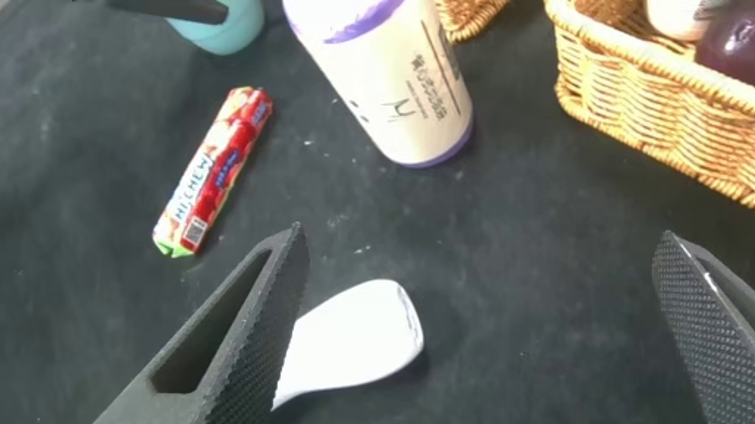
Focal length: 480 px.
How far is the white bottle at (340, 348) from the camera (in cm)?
25.1
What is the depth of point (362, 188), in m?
0.304
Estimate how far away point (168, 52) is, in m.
0.428
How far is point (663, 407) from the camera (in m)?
0.207
